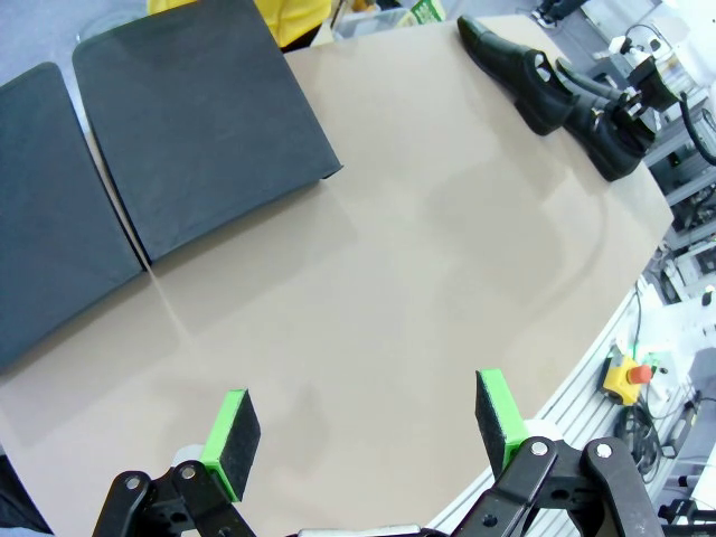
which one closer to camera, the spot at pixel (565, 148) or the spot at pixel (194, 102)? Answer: The spot at pixel (194, 102)
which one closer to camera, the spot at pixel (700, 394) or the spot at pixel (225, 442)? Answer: The spot at pixel (225, 442)
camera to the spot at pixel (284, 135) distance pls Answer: About 390 mm
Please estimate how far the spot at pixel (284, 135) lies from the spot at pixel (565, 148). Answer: About 528 mm
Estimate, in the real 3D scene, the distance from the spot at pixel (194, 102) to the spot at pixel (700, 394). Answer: About 1272 mm
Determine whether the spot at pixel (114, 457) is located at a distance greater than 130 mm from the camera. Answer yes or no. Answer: Yes
